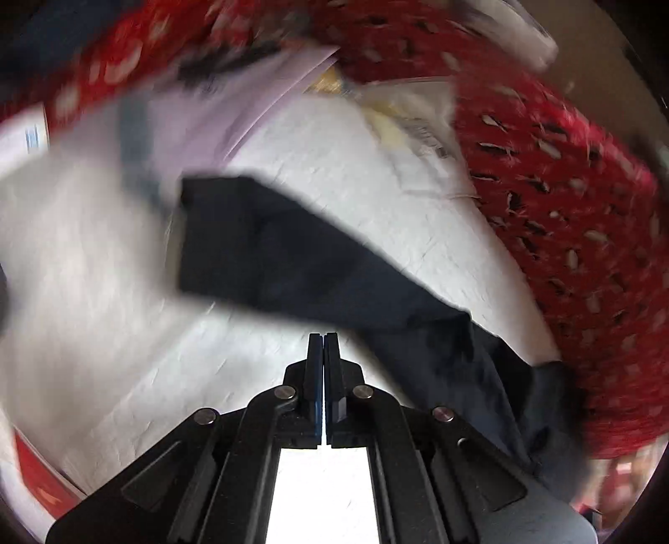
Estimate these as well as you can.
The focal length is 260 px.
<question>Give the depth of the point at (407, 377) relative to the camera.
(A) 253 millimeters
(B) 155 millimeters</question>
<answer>B</answer>
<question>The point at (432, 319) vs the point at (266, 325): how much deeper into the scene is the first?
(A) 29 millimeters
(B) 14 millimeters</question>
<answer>A</answer>
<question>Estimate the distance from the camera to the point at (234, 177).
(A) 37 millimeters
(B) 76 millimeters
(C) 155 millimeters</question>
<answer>C</answer>
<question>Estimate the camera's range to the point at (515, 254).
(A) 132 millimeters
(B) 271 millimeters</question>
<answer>B</answer>
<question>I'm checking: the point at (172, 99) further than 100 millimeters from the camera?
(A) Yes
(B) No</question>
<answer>A</answer>
